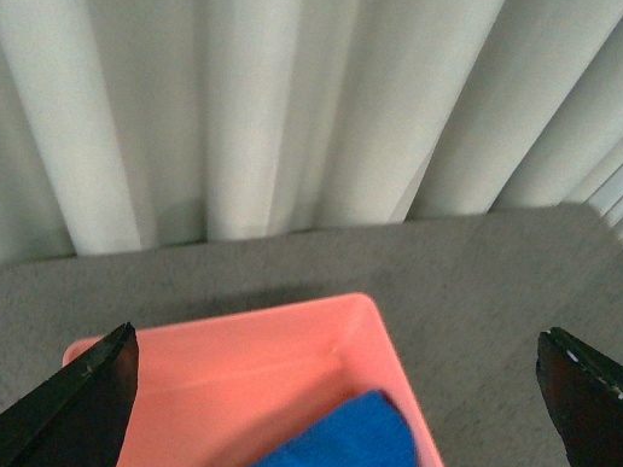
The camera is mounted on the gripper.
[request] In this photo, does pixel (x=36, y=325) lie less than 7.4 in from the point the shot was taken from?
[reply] nope
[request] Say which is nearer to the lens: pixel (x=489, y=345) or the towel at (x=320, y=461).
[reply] The towel at (x=320, y=461) is in front.
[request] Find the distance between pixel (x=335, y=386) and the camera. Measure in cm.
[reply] Close to 46.3 cm.
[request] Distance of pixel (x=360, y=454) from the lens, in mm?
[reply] Maybe 360 mm.
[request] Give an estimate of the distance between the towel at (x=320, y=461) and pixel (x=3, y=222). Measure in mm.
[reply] Just about 379 mm.
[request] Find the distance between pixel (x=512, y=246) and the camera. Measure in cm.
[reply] About 63.6 cm from the camera.
